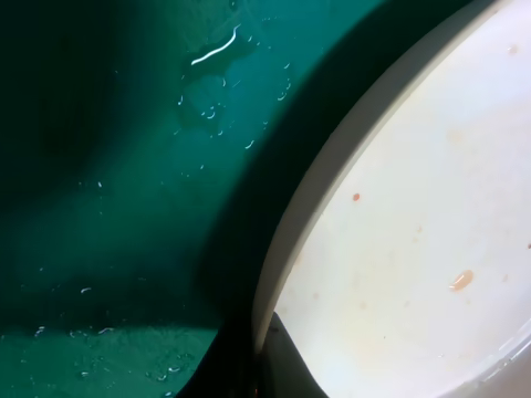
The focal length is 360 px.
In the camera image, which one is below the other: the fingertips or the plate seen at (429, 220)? In the camera image, the fingertips are below the plate seen at (429, 220).
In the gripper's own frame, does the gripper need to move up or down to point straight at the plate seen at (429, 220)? To aim directly at the plate seen at (429, 220), the end effector must shift, in its own frame, up.
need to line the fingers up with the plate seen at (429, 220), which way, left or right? To center on the plate seen at (429, 220), the arm must translate right.
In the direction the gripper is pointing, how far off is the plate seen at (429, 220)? The remaining forward travel before the fingers are even with the plate seen at (429, 220) is 0.019 metres.
